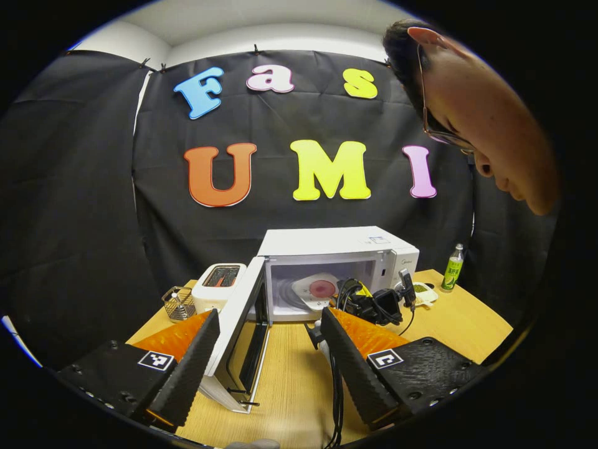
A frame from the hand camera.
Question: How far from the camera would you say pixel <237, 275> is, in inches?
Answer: 18.8in

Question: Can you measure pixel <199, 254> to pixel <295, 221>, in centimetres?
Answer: 42.0cm

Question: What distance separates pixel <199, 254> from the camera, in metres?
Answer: 0.728m

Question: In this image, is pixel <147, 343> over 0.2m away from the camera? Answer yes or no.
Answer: no

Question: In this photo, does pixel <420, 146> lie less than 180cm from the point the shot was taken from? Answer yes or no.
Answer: yes

